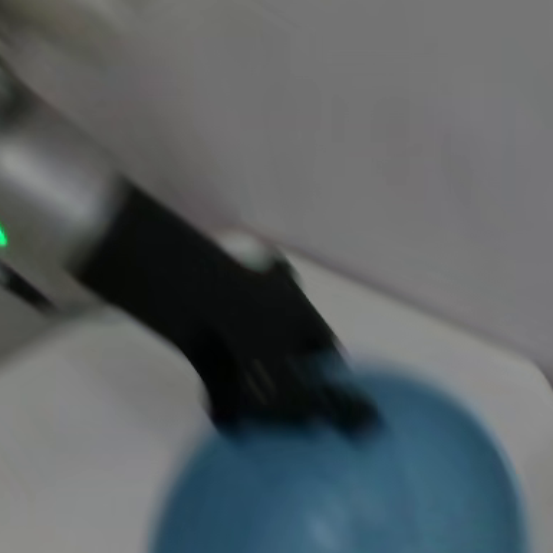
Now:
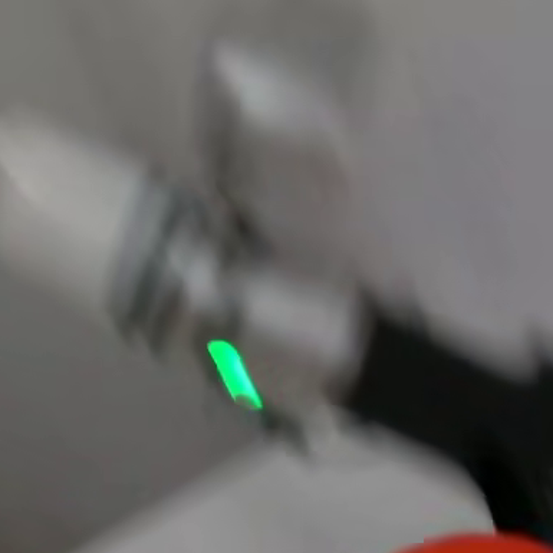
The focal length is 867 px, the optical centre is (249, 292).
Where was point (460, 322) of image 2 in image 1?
[257, 214]
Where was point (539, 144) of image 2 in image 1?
[324, 56]
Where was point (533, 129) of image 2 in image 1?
[319, 42]
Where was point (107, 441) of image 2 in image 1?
out of view
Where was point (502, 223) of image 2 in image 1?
[293, 126]
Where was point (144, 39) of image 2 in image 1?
out of view
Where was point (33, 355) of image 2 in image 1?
out of view
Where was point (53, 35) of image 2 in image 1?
out of view
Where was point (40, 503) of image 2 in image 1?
out of view
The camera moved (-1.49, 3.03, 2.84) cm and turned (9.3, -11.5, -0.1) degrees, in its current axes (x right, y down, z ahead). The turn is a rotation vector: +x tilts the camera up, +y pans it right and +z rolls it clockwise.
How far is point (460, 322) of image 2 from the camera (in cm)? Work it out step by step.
Same point in image 1: (257, 214)
Lens distortion: small
With the camera's turn undone = (257, 214) rotated by (-9.3, 11.5, 0.1) degrees = (434, 356)
Parallax in y = 356 - 322 = 34 px
Pixels from centre = 356 - 292 = 64 px
Depth = (focal length × move down - pixels from centre × move ahead) / parallax = (867 × 3.03 - 64 × 2.84) / 34 = (2627.01 - 181.76) / 34 = 2445.25 / 34 = 71.9 cm
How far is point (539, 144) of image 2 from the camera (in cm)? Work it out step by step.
Same point in image 1: (324, 56)
Lens distortion: small
With the camera's turn undone = (324, 56) rotated by (-9.3, 11.5, 0.1) degrees = (500, 197)
Parallax in y = 197 - 144 = 53 px
Pixels from centre = 197 - 292 = -95 px
Depth = (focal length × move down - pixels from centre × move ahead) / parallax = (867 × 3.03 - (-95) × 2.84) / 53 = (2627.01 - (-269.8)) / 53 = 2896.81 / 53 = 54.7 cm
